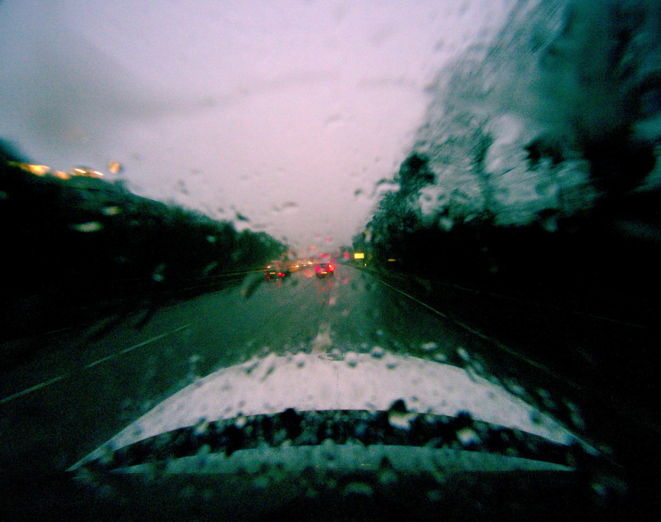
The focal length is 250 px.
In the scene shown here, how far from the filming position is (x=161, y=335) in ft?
18.5

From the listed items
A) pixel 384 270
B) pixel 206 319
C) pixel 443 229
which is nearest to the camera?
pixel 206 319

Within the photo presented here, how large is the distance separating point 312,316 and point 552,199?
1339cm

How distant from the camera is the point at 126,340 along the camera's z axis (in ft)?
17.8

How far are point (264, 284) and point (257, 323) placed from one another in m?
14.3

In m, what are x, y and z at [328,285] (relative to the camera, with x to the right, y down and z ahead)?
(-0.64, 2.33, 22.45)

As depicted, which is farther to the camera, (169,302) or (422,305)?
(169,302)

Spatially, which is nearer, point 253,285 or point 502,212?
point 502,212

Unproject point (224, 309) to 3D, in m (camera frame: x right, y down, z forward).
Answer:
(-3.87, 1.71, 8.67)

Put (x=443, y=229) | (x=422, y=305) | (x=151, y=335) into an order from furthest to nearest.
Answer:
1. (x=443, y=229)
2. (x=422, y=305)
3. (x=151, y=335)

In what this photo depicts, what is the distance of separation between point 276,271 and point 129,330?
556 inches

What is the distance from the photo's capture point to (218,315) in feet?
25.0

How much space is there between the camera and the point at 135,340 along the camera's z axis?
17.4 ft

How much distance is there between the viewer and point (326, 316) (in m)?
6.81

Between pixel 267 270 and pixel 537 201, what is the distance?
17912mm

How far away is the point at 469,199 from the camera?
1888 centimetres

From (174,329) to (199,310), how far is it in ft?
8.47

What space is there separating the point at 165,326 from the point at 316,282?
1608cm

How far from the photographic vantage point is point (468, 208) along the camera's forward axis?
15.6 meters

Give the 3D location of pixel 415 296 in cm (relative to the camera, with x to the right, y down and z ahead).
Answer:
(355, 160, 1091)

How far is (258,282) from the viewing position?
66.1 ft

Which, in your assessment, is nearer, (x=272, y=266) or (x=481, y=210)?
(x=481, y=210)

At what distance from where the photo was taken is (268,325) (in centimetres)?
635
